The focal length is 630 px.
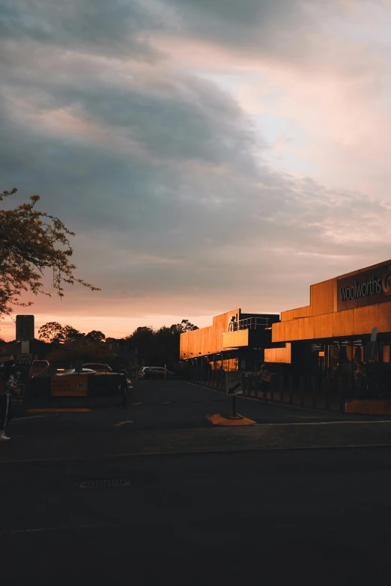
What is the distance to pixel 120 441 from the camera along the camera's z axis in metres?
13.2

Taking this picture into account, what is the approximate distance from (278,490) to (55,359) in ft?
208

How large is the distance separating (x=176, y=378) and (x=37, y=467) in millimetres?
58739

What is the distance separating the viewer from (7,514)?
7211 millimetres

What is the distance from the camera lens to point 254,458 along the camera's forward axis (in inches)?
439

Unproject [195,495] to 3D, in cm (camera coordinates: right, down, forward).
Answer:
(0, 258, 806)

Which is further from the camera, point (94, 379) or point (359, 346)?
point (359, 346)

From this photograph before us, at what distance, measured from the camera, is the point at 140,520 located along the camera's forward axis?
683 centimetres

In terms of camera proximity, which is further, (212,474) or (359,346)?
(359,346)

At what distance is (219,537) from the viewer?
610 cm

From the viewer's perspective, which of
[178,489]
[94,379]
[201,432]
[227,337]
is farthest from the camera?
[227,337]

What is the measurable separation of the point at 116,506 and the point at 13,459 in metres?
4.47

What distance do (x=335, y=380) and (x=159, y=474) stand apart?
110ft

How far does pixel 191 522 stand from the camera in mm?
6719

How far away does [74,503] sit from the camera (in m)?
7.80

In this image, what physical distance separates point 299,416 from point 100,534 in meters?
14.4

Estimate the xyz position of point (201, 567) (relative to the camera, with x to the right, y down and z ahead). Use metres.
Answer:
(0.05, 2.26, 5.22)

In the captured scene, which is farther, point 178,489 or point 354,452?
point 354,452

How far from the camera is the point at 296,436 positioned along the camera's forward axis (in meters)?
13.5

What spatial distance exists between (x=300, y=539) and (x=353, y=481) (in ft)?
10.5

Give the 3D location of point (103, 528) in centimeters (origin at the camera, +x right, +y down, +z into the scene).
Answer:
(-94, 242, 651)

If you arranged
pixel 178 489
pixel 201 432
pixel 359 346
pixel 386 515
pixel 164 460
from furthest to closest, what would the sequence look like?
pixel 359 346 → pixel 201 432 → pixel 164 460 → pixel 178 489 → pixel 386 515

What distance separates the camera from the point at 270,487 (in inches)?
337
